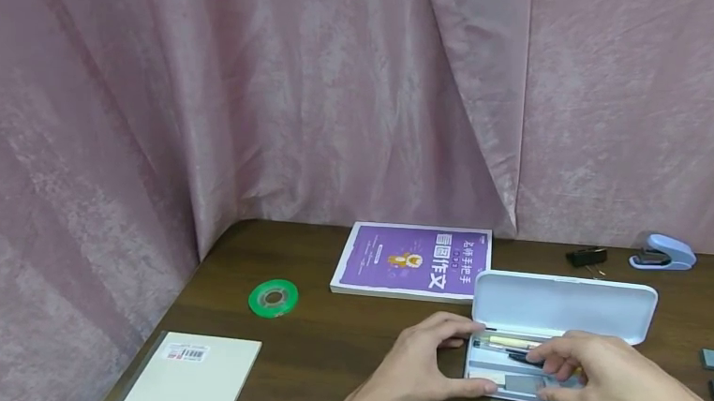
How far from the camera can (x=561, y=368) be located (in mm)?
479

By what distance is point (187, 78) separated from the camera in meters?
0.56

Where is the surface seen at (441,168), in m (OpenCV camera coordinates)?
(0.120, -0.049, 0.636)

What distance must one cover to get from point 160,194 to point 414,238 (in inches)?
14.88

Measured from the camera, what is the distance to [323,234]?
79.3cm

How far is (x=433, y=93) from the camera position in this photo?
55.4 centimetres

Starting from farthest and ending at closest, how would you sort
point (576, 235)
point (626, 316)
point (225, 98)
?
1. point (576, 235)
2. point (225, 98)
3. point (626, 316)

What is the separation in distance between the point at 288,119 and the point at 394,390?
41.3cm

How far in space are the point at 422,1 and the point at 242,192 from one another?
39.8 centimetres

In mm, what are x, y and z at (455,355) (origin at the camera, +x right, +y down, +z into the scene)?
(125, 218, 546)

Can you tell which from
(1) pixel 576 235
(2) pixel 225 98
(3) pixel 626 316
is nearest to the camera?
(3) pixel 626 316

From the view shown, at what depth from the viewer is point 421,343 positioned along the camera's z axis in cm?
48.9

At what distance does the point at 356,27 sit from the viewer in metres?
0.53

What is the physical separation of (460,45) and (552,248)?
1.232 ft

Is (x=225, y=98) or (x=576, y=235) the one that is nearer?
(x=225, y=98)

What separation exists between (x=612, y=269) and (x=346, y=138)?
1.431ft

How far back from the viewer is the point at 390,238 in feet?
2.35

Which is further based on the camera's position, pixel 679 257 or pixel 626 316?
pixel 679 257

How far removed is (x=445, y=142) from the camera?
0.60m

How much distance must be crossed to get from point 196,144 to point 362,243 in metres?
0.28

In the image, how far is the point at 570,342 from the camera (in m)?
0.43

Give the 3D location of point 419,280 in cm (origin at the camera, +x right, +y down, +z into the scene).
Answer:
(9.0, 12.8, 63.9)
